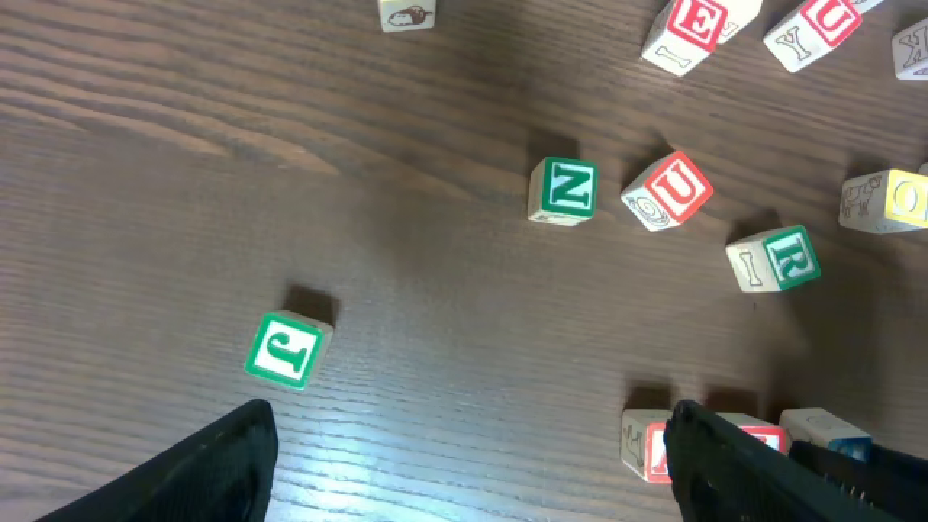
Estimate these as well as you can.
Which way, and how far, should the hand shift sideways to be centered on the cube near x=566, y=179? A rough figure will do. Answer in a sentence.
To be in line with the cube near x=566, y=179, the fingertips should slide 51mm to the right.

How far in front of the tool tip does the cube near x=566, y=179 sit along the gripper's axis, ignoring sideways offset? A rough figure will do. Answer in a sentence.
The gripper's remaining advance to be level with the cube near x=566, y=179 is 167mm.

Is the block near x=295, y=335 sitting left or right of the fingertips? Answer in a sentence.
Aligning the TCP with the block near x=295, y=335 requires a shift to the left.

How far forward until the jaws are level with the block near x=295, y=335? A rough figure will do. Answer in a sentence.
The axial distance from the jaws to the block near x=295, y=335 is 114mm.

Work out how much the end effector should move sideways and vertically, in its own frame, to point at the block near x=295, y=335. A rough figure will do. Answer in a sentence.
To line the gripper up with the block near x=295, y=335 in its own frame, it should move 81mm to the left and 58mm down.

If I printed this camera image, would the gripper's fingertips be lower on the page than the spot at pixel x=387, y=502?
No.

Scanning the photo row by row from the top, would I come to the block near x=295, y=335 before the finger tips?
Yes.

